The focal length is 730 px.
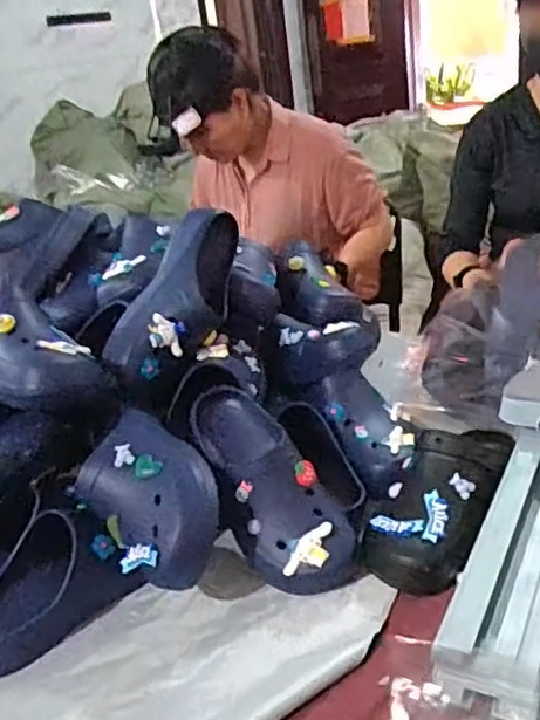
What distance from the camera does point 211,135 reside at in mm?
1670

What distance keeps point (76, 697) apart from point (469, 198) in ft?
3.977

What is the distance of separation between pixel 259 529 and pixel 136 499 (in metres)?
0.131

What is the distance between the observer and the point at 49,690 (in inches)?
26.99

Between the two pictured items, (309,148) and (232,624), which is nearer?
(232,624)

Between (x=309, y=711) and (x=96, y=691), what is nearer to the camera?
(x=309, y=711)

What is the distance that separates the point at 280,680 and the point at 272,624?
0.084 metres

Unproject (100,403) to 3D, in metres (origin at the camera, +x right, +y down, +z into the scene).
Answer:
(-0.199, 0.051, 0.853)

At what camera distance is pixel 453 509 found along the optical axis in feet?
2.435

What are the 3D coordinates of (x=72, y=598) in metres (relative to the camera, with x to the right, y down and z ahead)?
(-0.204, 0.246, 0.743)

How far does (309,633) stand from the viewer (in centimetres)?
69.0

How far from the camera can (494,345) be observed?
3.331 ft

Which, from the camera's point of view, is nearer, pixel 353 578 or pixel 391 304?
pixel 353 578

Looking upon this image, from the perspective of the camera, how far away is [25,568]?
0.779m

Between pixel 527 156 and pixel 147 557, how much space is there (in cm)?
111.7

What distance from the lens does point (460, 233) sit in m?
1.541

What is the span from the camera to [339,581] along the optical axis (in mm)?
729

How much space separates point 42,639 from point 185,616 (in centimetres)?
14.2

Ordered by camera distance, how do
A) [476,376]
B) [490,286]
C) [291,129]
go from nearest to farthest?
1. [476,376]
2. [490,286]
3. [291,129]

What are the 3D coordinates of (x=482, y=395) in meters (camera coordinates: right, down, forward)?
(0.295, 0.049, 1.002)

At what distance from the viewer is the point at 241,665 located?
0.657 meters

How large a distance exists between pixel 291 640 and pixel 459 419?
45.4 cm

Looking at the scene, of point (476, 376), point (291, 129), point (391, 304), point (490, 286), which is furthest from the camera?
point (391, 304)
